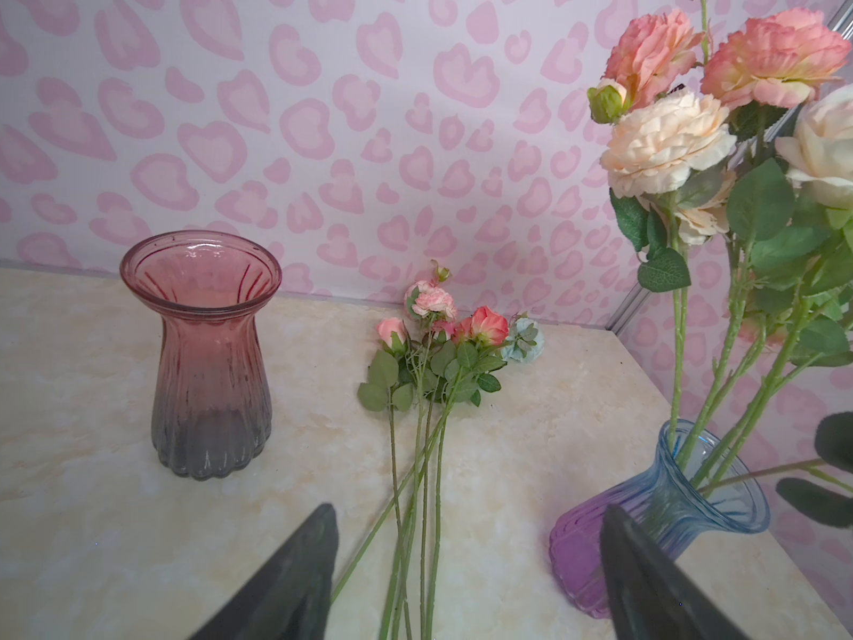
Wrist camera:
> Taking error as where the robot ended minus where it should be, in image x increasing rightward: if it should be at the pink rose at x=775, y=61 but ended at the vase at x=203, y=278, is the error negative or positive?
Negative
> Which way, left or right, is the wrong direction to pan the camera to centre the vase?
Right
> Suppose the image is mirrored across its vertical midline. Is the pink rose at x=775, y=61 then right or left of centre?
Left
